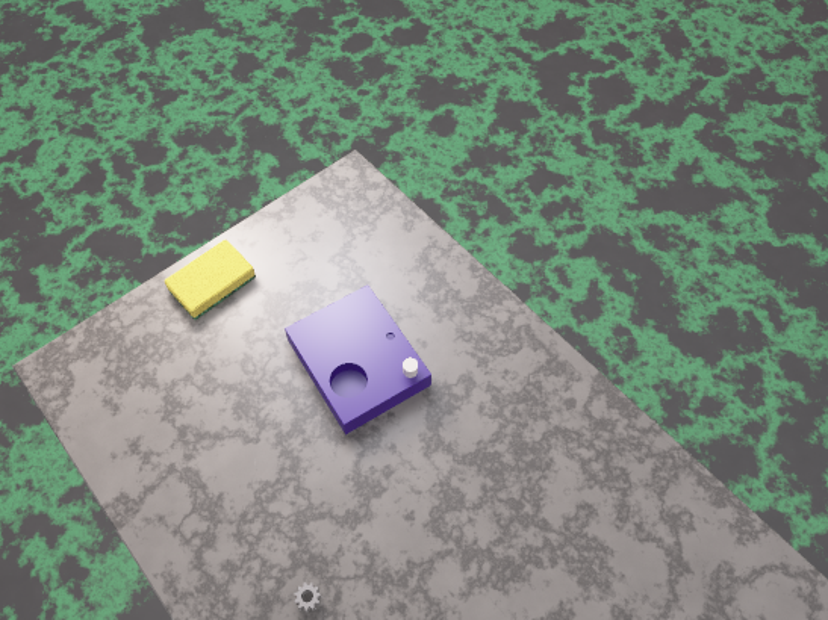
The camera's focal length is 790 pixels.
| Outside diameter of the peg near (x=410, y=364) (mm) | 19mm |
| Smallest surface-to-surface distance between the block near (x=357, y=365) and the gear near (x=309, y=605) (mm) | 176mm |
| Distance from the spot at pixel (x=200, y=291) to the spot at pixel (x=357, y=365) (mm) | 241mm |
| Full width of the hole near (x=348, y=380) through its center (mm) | 47mm |
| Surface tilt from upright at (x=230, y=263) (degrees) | 90° |
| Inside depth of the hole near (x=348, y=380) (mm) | 20mm |
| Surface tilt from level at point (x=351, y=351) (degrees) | 0° |
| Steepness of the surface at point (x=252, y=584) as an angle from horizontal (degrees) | 0° |
